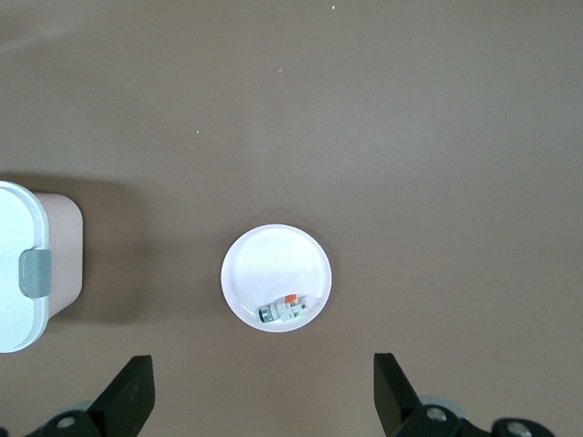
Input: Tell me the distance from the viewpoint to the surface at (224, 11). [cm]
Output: 60.2 cm.
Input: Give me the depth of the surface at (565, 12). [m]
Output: 0.586 m.
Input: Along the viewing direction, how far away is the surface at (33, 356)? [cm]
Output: 66.9 cm.
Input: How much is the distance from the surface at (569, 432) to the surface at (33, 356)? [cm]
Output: 96.8 cm.
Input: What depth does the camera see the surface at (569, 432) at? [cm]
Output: 65.1 cm.
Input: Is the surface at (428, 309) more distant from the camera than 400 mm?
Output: Yep.
